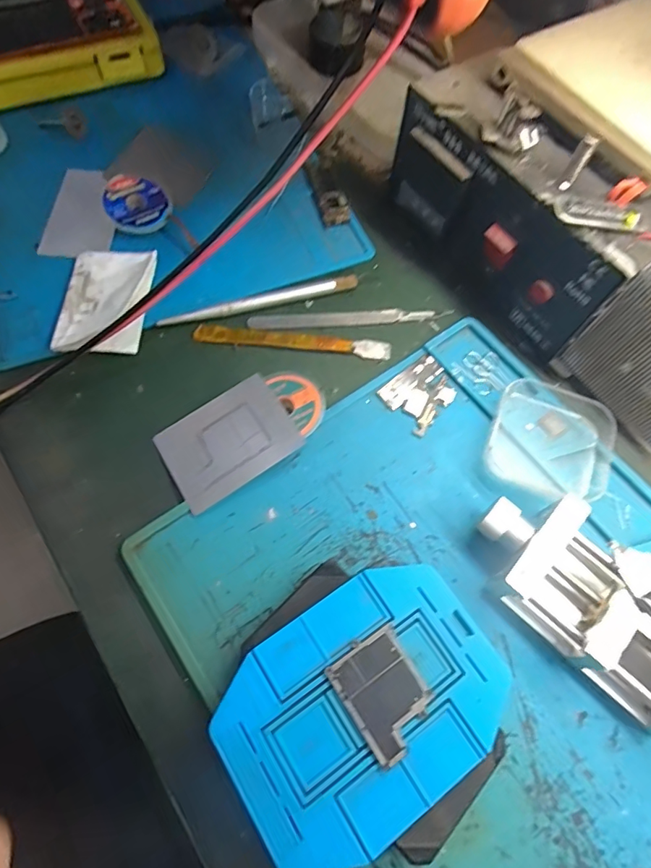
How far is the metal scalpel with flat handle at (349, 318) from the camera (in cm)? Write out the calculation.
Opposite edges: (246, 323), (449, 314)
Physical span parallel to the image plane ≈ 12.9 cm
Span in pixels = √((449 − 246)² + (323 − 314)²) = 203 px
Focal length ≈ 480 px
Depth = focal length × physical span / span in pixels = 480 × 12.9 / 203 = 30.5 cm
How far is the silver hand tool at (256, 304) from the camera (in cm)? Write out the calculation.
Opposite edges: (156, 327), (358, 279)
Physical span parallel to the image plane ≈ 13.1 cm
Span in pixels = √((358 − 156)² + (327 − 279)²) = 208 px
Depth = focal length × physical span / span in pixels = 480 × 13.1 / 208 = 30.2 cm
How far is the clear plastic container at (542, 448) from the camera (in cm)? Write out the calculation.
Opposite edges: (492, 422), (611, 462)
Physical span parallel to the image plane ≈ 7.0 cm
Span in pixels = √((611 − 492)² + (462 − 422)²) = 126 px
Depth = focal length × physical span / span in pixels = 480 × 7.0 / 126 = 26.7 cm
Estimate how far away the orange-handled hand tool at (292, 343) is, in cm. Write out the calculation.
Opposite edges: (194, 331), (390, 352)
Physical span parallel to the image plane ≈ 12.1 cm
Span in pixels = √((390 − 194)² + (352 − 331)²) = 197 px
Depth = focal length × physical span / span in pixels = 480 × 12.1 / 197 = 29.5 cm
